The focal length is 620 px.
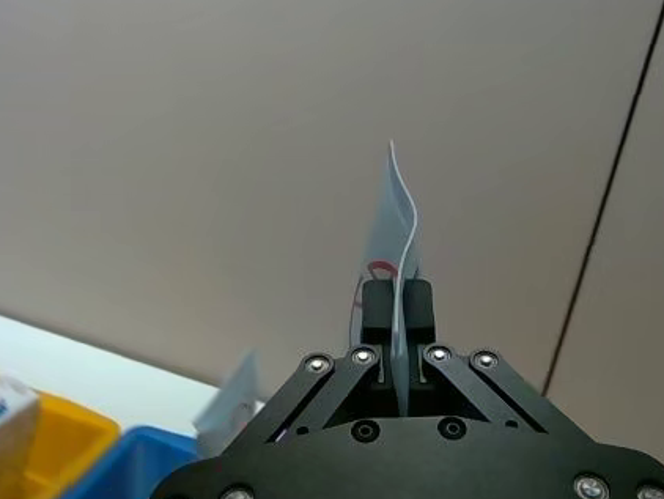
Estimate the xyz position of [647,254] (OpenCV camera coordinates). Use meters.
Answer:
(0.237, 0.004, 0.449)

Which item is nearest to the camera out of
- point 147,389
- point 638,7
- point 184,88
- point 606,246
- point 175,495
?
point 175,495

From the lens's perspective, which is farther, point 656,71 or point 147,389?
point 147,389

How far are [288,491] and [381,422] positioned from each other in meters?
0.023

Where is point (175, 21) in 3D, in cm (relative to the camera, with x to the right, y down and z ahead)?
(-12.6, -18.4, 49.8)

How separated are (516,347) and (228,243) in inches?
10.48

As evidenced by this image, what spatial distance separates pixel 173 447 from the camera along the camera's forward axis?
0.448 m

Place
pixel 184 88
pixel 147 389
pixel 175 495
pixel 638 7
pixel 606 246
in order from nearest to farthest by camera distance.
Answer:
pixel 175 495
pixel 638 7
pixel 606 246
pixel 184 88
pixel 147 389

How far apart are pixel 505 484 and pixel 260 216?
17.76 inches

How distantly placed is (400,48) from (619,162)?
0.595 feet

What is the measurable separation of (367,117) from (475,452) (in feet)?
1.288

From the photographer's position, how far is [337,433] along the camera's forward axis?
4.72 inches

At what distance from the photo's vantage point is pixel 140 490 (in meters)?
0.468

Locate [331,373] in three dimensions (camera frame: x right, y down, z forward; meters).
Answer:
(0.000, 0.030, 0.150)

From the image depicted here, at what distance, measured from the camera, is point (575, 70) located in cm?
41.9

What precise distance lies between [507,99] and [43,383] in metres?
0.490

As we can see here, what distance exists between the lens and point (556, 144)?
441 mm

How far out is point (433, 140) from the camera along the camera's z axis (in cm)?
46.9

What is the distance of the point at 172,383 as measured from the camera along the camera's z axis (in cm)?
62.8

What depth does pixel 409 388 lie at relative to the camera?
154 millimetres

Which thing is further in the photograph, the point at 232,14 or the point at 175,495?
the point at 232,14

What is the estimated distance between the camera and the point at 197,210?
1.835ft

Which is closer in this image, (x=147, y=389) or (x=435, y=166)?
(x=435, y=166)
